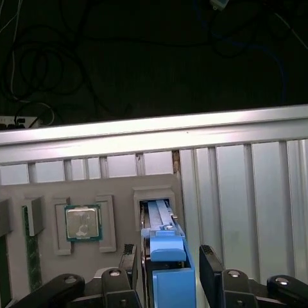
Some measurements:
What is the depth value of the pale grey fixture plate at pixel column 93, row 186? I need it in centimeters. ~27.0 cm
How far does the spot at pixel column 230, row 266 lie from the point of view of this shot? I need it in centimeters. ~28.5 cm
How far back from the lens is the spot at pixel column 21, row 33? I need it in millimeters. ~1092 mm
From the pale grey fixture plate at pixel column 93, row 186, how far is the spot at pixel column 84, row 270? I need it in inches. ~3.7 in
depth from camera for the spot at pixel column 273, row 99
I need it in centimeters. ~112.5 cm
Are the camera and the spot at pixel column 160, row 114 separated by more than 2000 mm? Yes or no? no
